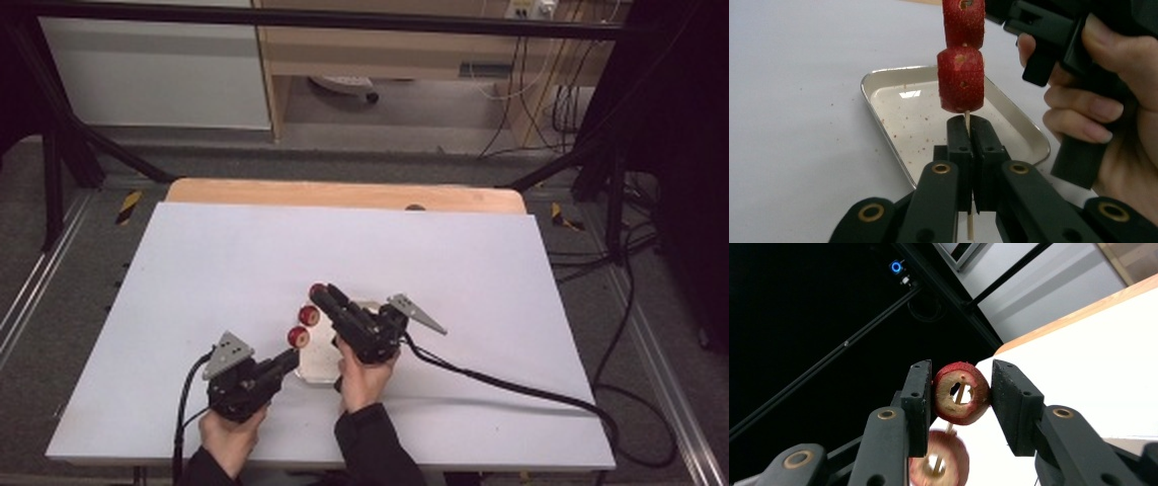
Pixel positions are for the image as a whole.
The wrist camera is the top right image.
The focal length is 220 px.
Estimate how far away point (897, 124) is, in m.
0.195
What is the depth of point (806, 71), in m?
0.212
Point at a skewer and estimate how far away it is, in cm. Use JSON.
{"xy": [968, 118], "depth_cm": 9.8}
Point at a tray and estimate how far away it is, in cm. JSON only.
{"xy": [881, 84], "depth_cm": 22.0}
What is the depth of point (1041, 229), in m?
0.047
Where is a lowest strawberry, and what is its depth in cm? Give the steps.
Position in the image: (961, 78)
Edges: (960, 47), (960, 112)
Span in the image = 112 - 47 = 65 px
True span ≈ 2.7 cm
Distance from the camera = focal length * true span / span in the image = 220 * 2.7 / 65 = 9.1 cm
